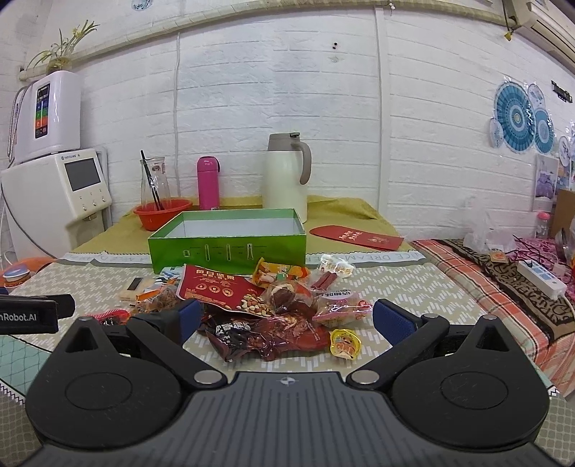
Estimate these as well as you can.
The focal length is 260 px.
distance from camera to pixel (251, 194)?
About 85.7 centimeters

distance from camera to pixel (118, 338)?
About 7.1 centimeters

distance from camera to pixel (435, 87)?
About 74.8 centimeters

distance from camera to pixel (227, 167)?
About 82.7 centimeters

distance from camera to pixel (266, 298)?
About 34.9 centimeters

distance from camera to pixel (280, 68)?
About 73.4 centimeters

